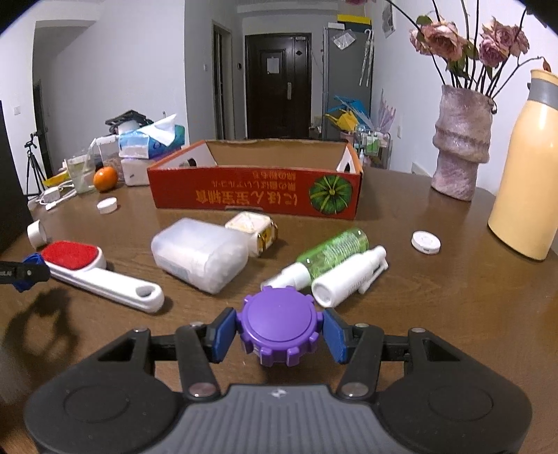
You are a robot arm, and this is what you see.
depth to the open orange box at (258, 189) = 1.1 feet
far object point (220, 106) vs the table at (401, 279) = point (220, 106)
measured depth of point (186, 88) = 7.3 feet
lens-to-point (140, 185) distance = 1.7 feet
